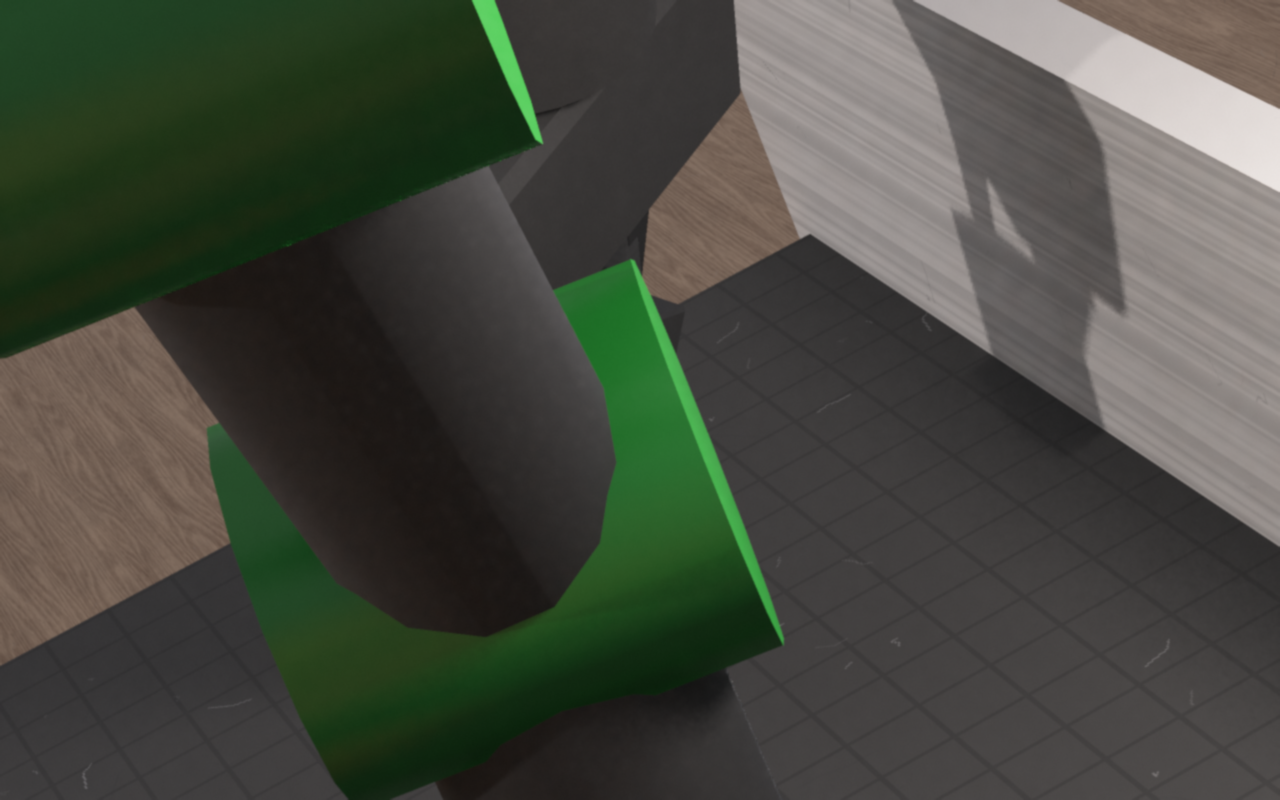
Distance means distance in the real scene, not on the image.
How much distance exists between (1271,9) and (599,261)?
8.449 feet

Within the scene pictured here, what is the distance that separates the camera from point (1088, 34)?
3.351 feet

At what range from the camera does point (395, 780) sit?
71.2cm

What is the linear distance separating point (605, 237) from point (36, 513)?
2579 mm

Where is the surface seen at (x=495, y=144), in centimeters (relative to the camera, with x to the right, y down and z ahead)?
(-1.8, -3.2, 54.5)

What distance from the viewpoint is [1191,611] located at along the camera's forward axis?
1.02m

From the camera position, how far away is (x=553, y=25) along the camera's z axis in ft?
3.00

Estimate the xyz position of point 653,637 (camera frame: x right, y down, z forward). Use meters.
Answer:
(0.002, 0.038, 0.699)

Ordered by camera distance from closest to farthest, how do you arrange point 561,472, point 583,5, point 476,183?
point 476,183 < point 561,472 < point 583,5

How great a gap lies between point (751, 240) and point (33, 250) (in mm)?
2928

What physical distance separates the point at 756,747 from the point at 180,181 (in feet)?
0.78

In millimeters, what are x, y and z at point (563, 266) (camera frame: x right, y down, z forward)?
(-16, -29, 951)

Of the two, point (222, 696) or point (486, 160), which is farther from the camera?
point (222, 696)

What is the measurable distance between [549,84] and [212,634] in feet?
1.01

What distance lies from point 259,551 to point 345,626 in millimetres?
18

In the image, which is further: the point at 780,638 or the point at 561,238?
the point at 561,238

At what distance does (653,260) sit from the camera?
3490 mm

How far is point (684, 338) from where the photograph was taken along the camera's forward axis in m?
1.24

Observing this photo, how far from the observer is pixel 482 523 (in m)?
0.66

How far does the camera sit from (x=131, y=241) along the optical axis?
537mm

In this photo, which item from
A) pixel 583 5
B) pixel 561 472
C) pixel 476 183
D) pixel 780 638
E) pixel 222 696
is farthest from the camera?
pixel 222 696

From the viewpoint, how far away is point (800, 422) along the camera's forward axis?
3.835 ft
